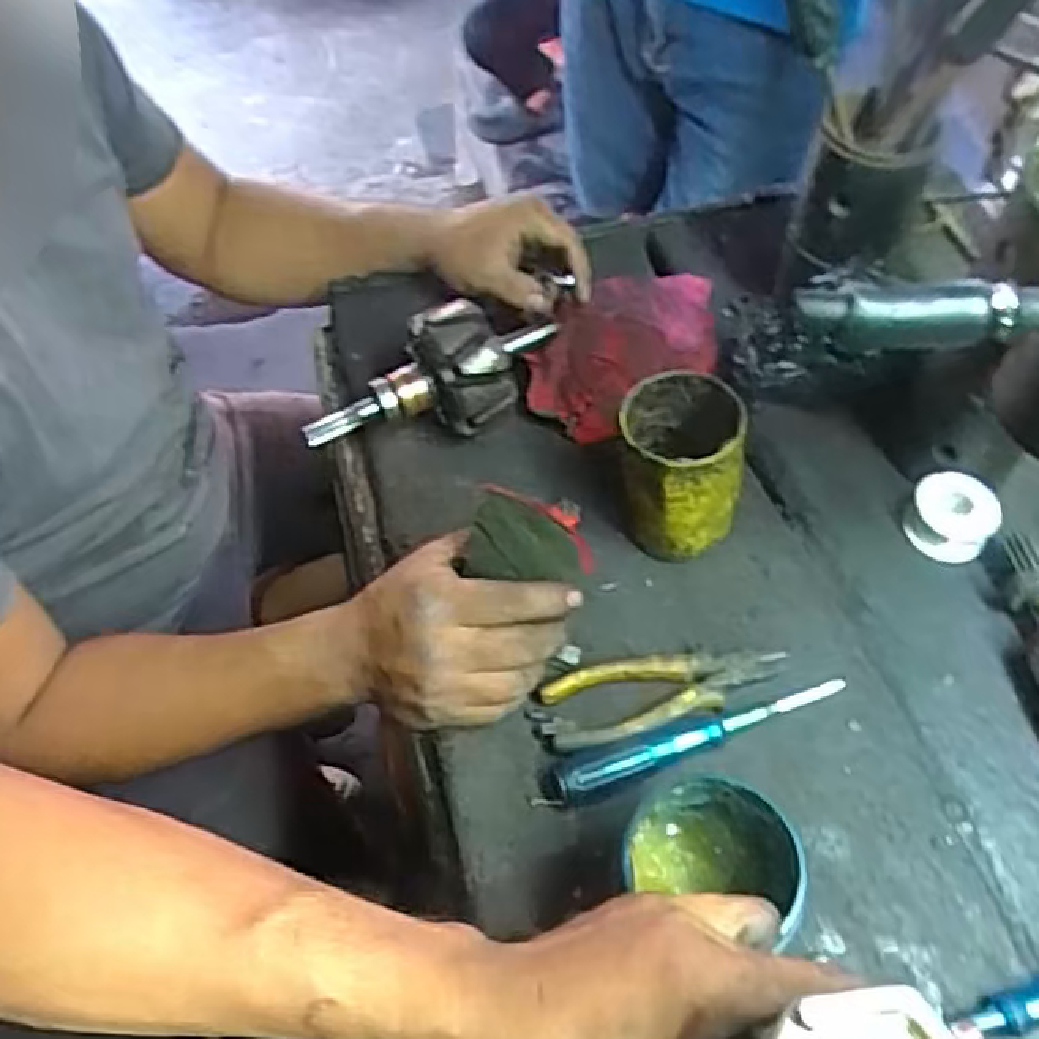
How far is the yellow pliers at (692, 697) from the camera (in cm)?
59.9
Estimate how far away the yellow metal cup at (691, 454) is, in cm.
63.4
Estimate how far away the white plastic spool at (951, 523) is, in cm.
64.9
